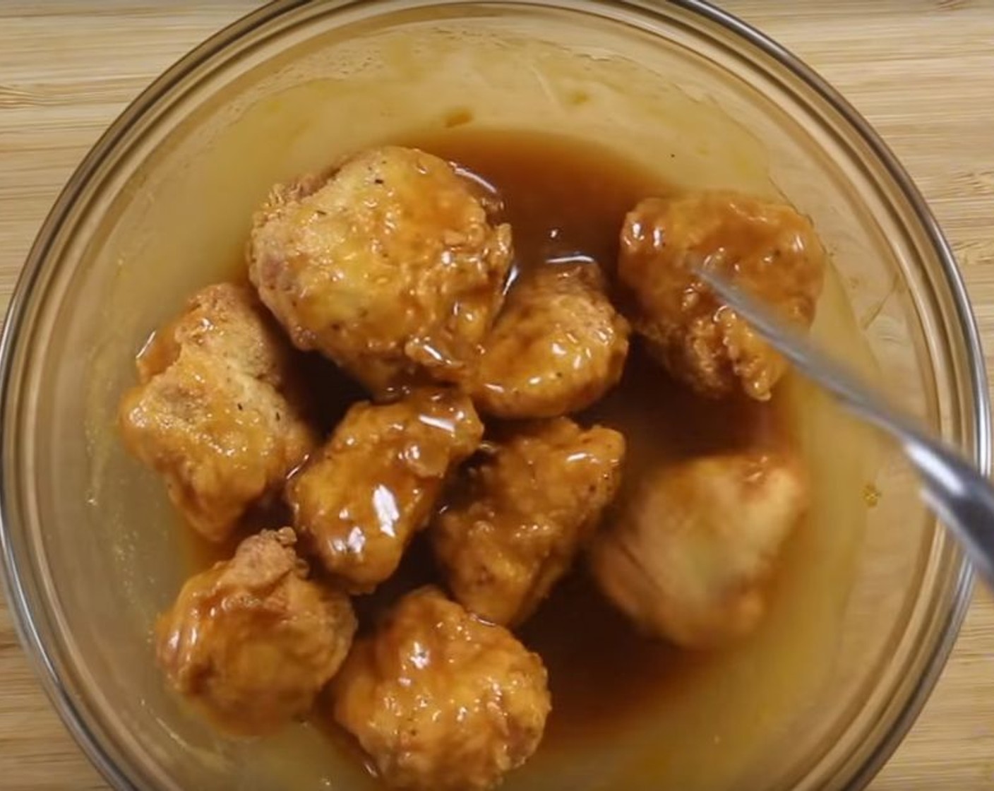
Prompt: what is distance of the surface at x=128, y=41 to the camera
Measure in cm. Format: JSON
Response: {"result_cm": 45.1}

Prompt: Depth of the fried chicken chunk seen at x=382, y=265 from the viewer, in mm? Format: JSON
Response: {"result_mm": 394}

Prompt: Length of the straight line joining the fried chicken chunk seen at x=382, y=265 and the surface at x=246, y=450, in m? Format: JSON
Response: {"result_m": 0.047}

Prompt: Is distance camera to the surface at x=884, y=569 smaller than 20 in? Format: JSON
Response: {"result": true}

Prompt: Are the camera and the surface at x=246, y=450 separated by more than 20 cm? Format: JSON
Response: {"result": true}

